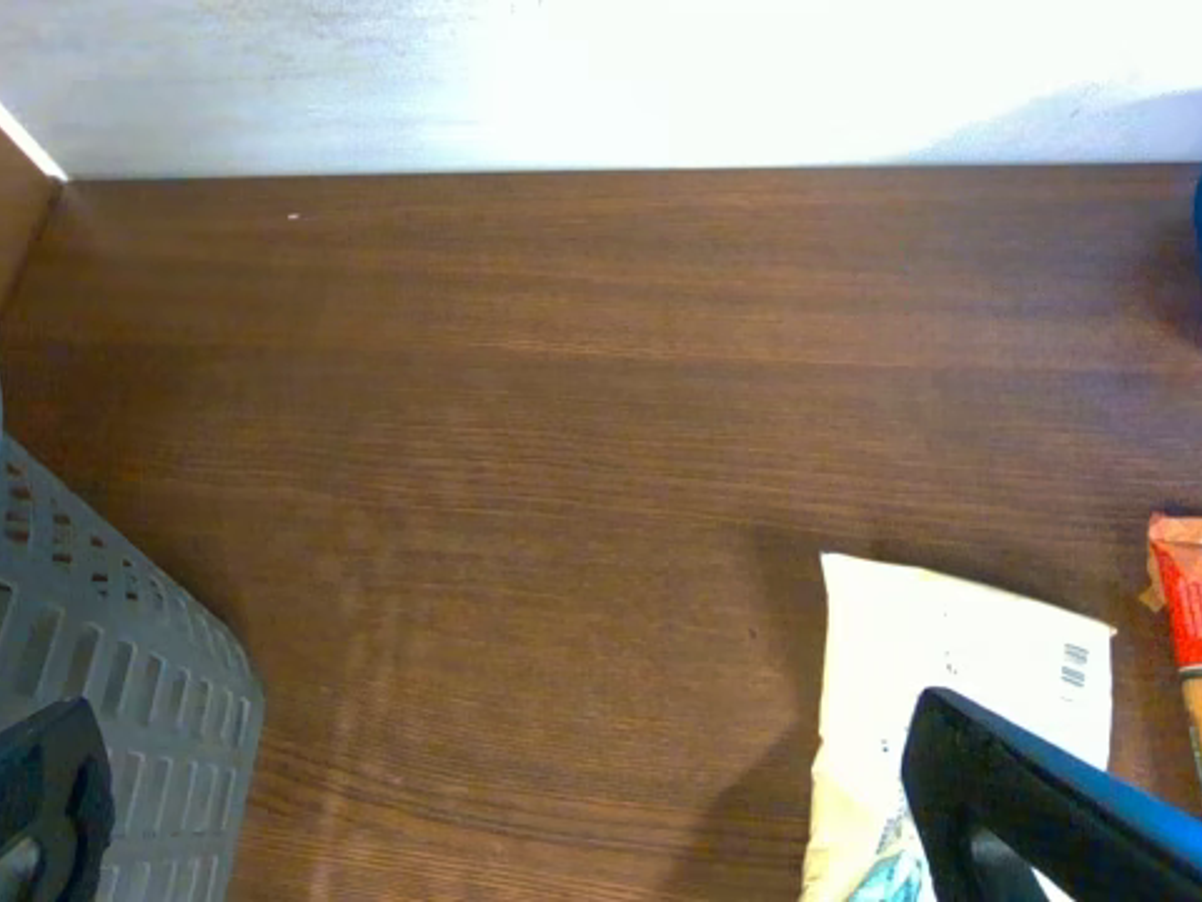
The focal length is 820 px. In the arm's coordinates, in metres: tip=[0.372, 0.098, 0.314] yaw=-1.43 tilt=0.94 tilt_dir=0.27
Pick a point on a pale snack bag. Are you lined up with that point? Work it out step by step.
Pale snack bag: pixel (927, 630)
Where the gripper would land if lowered straight down: (623, 837)
Gap right in the image ≈ 0.138 m
Gap up in the image ≈ 0.080 m
Image right, in the arm's axes = (cos(yaw), sin(yaw)) = (cos(-1.43), sin(-1.43)) = (0.140, -0.990)
Image up, in the arm's axes = (-sin(yaw), cos(yaw)) = (0.990, 0.140)
Move = gap right × image right + gap up × image up = 0.138 × (0.140, -0.990) + 0.080 × (0.990, 0.140) = (0.099, -0.125) m
New position = tip + move = (0.372, 0.098) + (0.099, -0.125) = (0.471, -0.027) m
Length of the move = √(0.099² + (-0.125)²) = 0.159 m
Lined up (within 0.02 m)? 0.159 ≥ 0.02, so no
